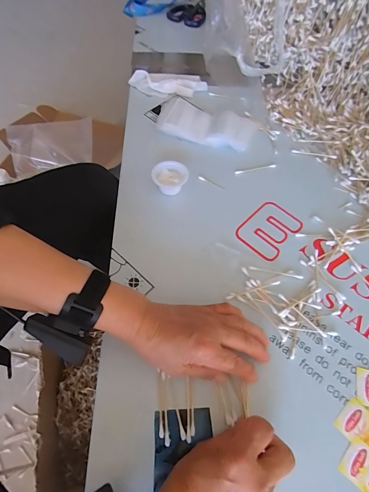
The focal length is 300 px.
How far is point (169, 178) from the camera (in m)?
0.457
